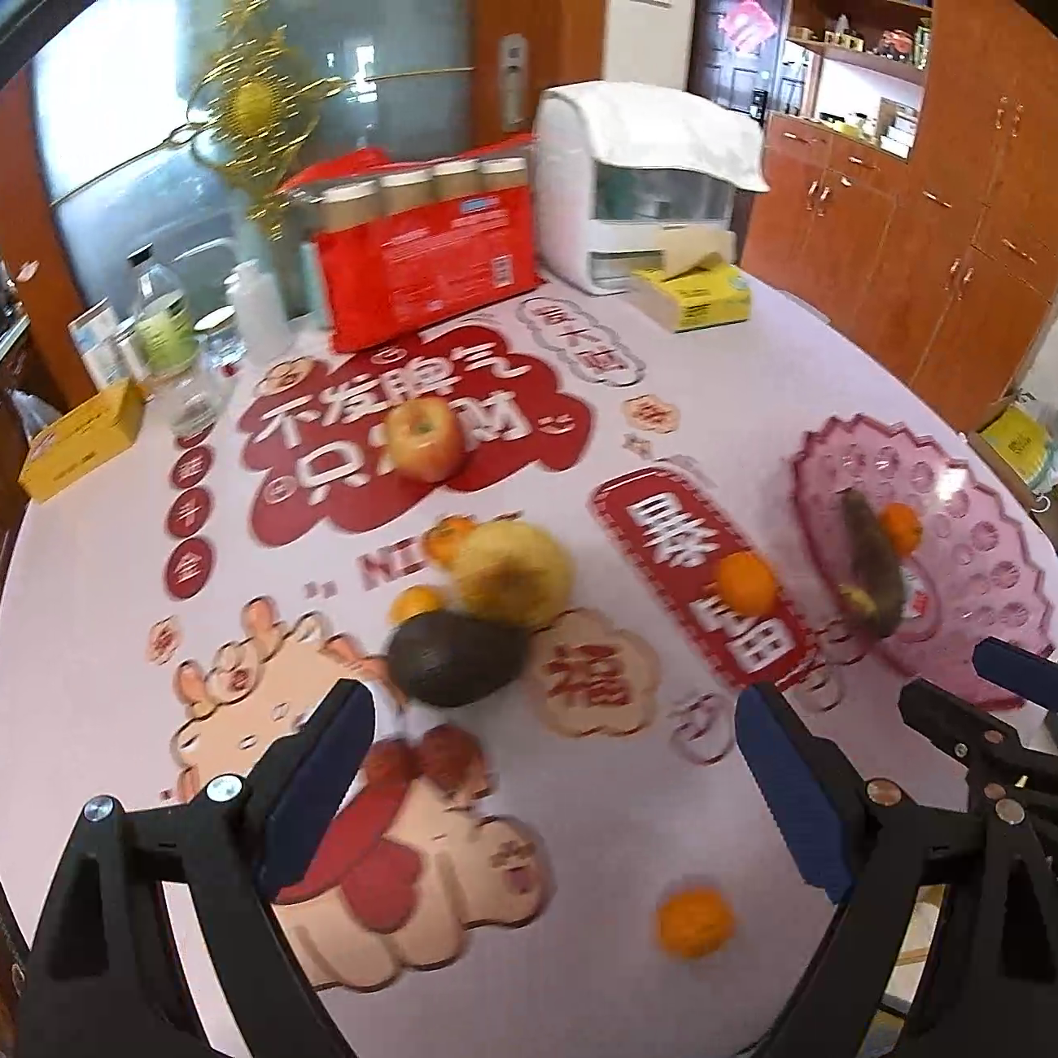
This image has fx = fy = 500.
**Question:** If a plate must go to the right of both the avocado located at (450, 659) and the orange located at (744, 578) in the image, which one must it go beside, the avocado located at (450, 659) or the orange located at (744, 578)?
**Answer:** the orange

**Question:** If you removed whichever of the apple located at (427, 442) or the orange located at (744, 578) is further right in the image, which would remain?
**Answer:** the apple

